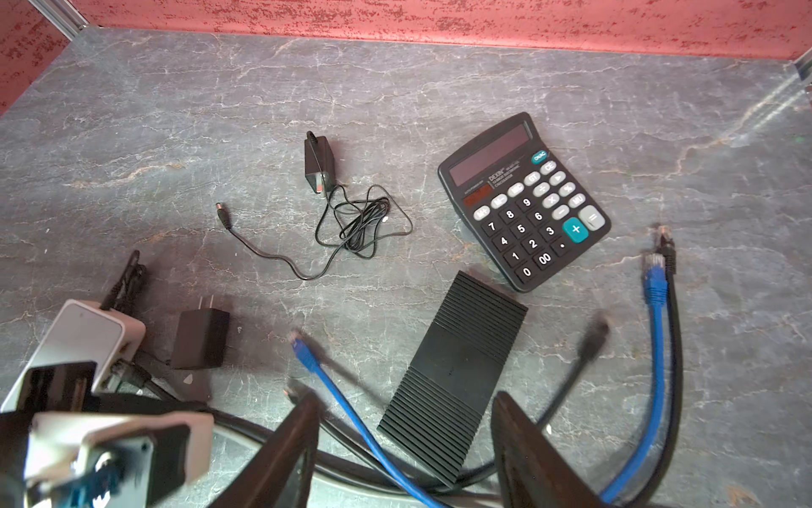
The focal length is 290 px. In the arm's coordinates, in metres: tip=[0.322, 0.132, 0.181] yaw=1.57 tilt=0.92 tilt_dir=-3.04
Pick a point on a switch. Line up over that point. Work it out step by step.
Switch: pixel (457, 378)
Where the gripper would land: (421, 399)
Offset right in the image ≈ 0.029 m
Offset up in the image ≈ 0.014 m
Image right, in the arm's axes = (cos(yaw), sin(yaw)) = (cos(1.57), sin(1.57)) = (0.001, 1.000)
Image up, in the arm's axes = (-sin(yaw), cos(yaw)) = (-1.000, 0.001)
Move = offset right · image right + offset up · image up = 0.029 · (0.001, 1.000) + 0.014 · (-1.000, 0.001) = (-0.014, 0.029) m
Target = tip + move = (0.322, 0.132) + (-0.014, 0.029) = (0.308, 0.161) m
Length of the move = √((-0.014)² + 0.029²) = 0.032 m
Already lined up (within 0.02 m)? 0.032 ≥ 0.02, so no
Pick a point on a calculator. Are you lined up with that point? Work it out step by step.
Calculator: pixel (522, 198)
Where the gripper would land: (421, 399)
Offset right in the image ≈ 0.108 m
Offset up in the image ≈ 0.168 m
Image right, in the arm's axes = (cos(yaw), sin(yaw)) = (cos(1.57), sin(1.57)) = (0.001, 1.000)
Image up, in the arm's axes = (-sin(yaw), cos(yaw)) = (-1.000, 0.001)
Move = offset right · image right + offset up · image up = 0.108 · (0.001, 1.000) + 0.168 · (-1.000, 0.001) = (-0.168, 0.108) m
Target = tip + move = (0.322, 0.132) + (-0.168, 0.108) = (0.154, 0.240) m
Length of the move = √((-0.168)² + 0.108²) = 0.200 m
Lined up (within 0.02 m)? 0.200 ≥ 0.02, so no
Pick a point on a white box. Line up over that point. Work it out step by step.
White box: pixel (88, 335)
Where the gripper would land: (421, 399)
Offset right in the image ≈ -0.292 m
Offset up in the image ≈ 0.049 m
Image right, in the arm's axes = (cos(yaw), sin(yaw)) = (cos(1.57), sin(1.57)) = (0.001, 1.000)
Image up, in the arm's axes = (-sin(yaw), cos(yaw)) = (-1.000, 0.001)
Move = offset right · image right + offset up · image up = -0.292 · (0.001, 1.000) + 0.049 · (-1.000, 0.001) = (-0.049, -0.292) m
Target = tip + move = (0.322, 0.132) + (-0.049, -0.292) = (0.273, -0.160) m
Length of the move = √((-0.049)² + (-0.292)²) = 0.296 m
Already lined up (within 0.02 m)? 0.296 ≥ 0.02, so no
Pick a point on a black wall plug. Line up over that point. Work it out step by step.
Black wall plug: pixel (200, 339)
Where the gripper would land: (421, 399)
Offset right in the image ≈ -0.199 m
Offset up in the image ≈ 0.047 m
Image right, in the arm's axes = (cos(yaw), sin(yaw)) = (cos(1.57), sin(1.57)) = (0.001, 1.000)
Image up, in the arm's axes = (-sin(yaw), cos(yaw)) = (-1.000, 0.001)
Move = offset right · image right + offset up · image up = -0.199 · (0.001, 1.000) + 0.047 · (-1.000, 0.001) = (-0.047, -0.199) m
Target = tip + move = (0.322, 0.132) + (-0.047, -0.199) = (0.275, -0.067) m
Length of the move = √((-0.047)² + (-0.199)²) = 0.204 m
Already lined up (within 0.02 m)? 0.204 ≥ 0.02, so no
